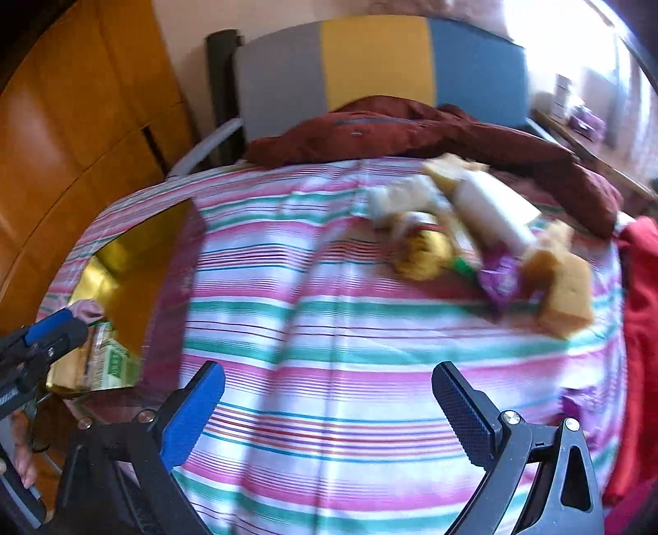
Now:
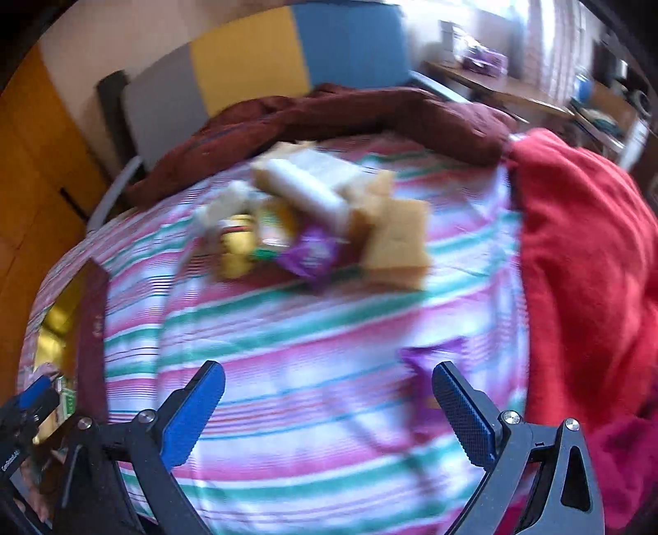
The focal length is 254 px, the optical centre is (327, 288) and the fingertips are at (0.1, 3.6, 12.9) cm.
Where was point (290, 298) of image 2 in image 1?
[468, 317]
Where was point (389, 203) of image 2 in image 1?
[567, 255]
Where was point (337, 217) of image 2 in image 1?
[526, 252]
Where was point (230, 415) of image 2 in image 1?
[393, 435]
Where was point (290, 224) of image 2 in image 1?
[478, 242]
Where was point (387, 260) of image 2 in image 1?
[565, 306]
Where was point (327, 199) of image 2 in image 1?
[522, 232]
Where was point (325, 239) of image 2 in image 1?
[515, 270]
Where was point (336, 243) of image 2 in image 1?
[520, 277]
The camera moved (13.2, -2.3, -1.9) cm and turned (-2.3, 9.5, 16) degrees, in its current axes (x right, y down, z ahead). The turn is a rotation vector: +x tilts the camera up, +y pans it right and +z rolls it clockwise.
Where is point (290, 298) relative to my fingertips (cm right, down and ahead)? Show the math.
Same point in image 1: (468, 317)
Lens distortion: too large to triangulate
Depth by eye ≈ 24.3 cm
Right of the camera ≈ -3.7 cm
Down from the camera ≈ 1.0 cm
From the fingertips = (right, down, depth) − fingertips = (-3.7, 1.0, 24.3) − (0.1, 3.6, 12.9) = (-3.8, -2.6, 11.4) cm
Between the fingers? no
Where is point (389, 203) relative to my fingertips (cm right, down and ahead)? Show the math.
Same point in image 1: (567, 255)
Lens distortion: too large to triangulate
Depth by eye ≈ 21.4 cm
Right of the camera ≈ 5.5 cm
Down from the camera ≈ -7.6 cm
From the fingertips = (right, down, depth) − fingertips = (5.5, -7.6, 21.4) − (0.1, 3.6, 12.9) = (5.4, -11.2, 8.5) cm
Between the fingers? no
